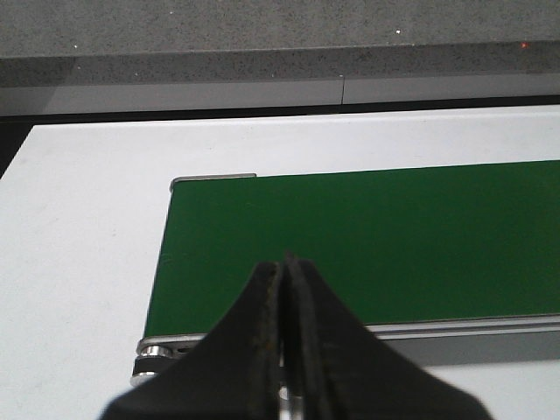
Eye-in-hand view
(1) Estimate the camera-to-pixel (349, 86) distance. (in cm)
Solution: Somewhere near 55.5 cm.
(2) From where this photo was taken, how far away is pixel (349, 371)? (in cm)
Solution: Looks like 6.6 cm.
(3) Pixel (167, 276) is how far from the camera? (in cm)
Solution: Estimated at 32.6 cm.
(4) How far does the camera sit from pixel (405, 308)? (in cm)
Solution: 29.9 cm or so.
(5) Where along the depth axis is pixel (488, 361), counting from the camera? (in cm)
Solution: Somewhere near 33.9 cm.
